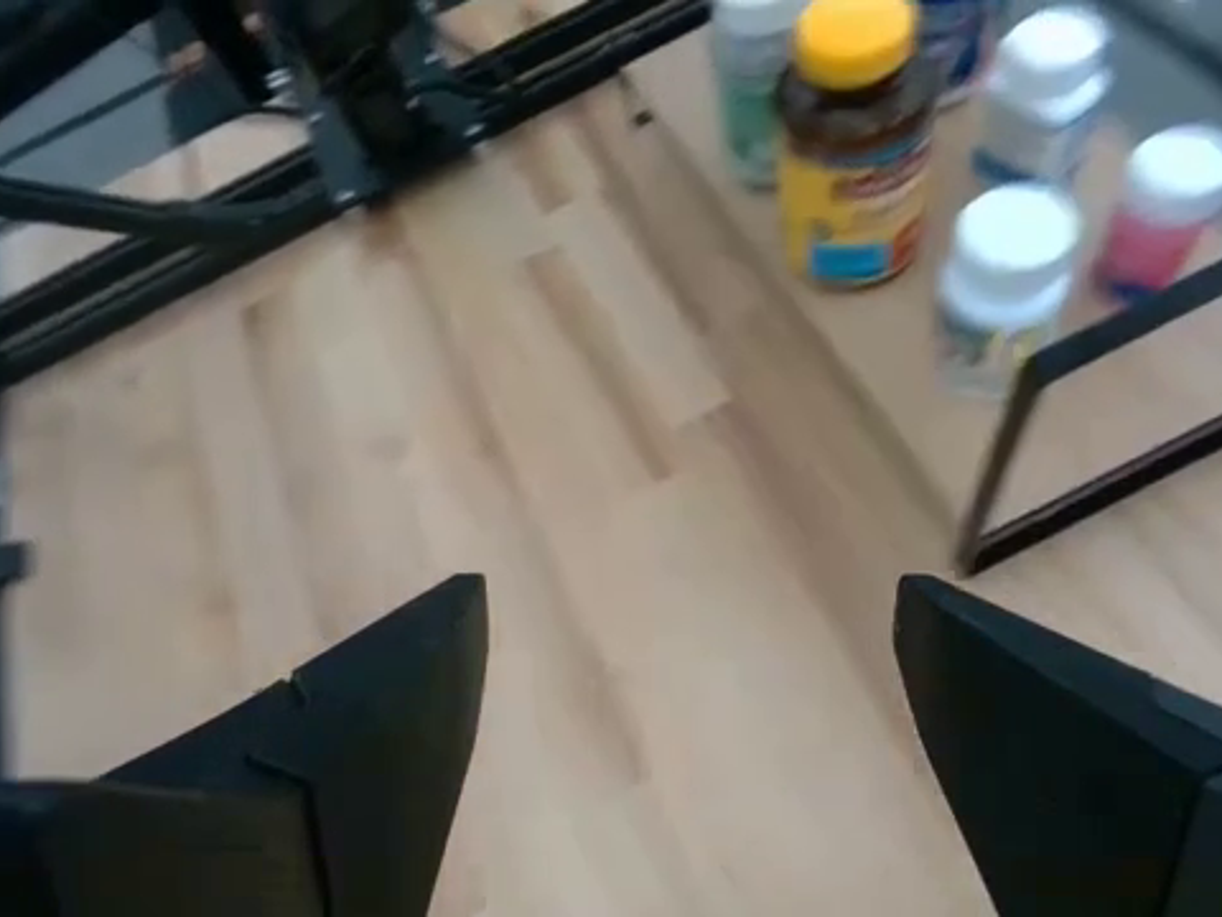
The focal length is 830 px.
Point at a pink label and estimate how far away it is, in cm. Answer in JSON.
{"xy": [1146, 250], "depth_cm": 36.5}
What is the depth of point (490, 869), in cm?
38.9
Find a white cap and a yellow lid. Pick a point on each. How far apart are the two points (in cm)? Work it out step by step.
White cap: at (1185, 164), depth ~ 33.9 cm
Yellow lid: at (841, 39), depth ~ 33.8 cm
Gap across the image ~ 15.2 cm
Depth gap = 33.9 - 33.8 = 0.1 cm
Distance = sqrt(gap across the image**2 + depth gap**2) = sqrt(15.2**2 + 0.1**2) = 15.2 cm
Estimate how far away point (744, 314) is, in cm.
50.8
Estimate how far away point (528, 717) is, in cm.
42.0
